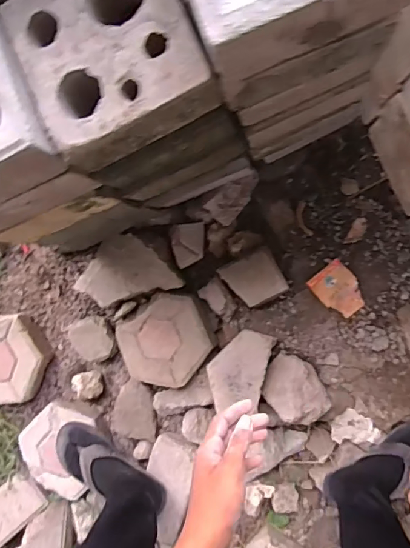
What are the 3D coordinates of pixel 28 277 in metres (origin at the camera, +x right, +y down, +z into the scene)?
(-0.429, 0.008, 1.053)

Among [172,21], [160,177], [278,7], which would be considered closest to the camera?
[278,7]

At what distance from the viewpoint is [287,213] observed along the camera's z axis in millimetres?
926

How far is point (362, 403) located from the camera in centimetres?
94.4

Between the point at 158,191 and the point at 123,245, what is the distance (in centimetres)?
24.7

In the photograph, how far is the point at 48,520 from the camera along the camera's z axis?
3.353 feet

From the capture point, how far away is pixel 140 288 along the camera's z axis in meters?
0.955

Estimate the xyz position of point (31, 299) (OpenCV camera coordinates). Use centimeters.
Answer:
(-42.0, 5.9, 105.5)

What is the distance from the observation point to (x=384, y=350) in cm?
92.4

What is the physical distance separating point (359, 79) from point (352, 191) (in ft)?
1.145

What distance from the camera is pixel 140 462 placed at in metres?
1.015

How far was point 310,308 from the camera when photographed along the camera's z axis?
945 millimetres

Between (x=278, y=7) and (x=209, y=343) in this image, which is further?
(x=209, y=343)

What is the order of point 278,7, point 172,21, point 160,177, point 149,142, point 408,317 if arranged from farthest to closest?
point 408,317 > point 160,177 > point 149,142 > point 172,21 > point 278,7

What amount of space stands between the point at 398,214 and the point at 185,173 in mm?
494

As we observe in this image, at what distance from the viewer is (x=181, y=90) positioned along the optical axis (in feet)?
1.491

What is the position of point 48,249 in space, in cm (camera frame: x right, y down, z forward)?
(-37.7, -6.0, 104.1)

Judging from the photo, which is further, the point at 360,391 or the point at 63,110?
the point at 360,391

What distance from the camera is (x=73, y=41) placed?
0.479 meters

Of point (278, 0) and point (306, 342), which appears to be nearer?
point (278, 0)

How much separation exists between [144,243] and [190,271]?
0.119 meters

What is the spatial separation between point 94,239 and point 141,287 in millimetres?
150

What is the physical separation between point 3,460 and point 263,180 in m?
0.894
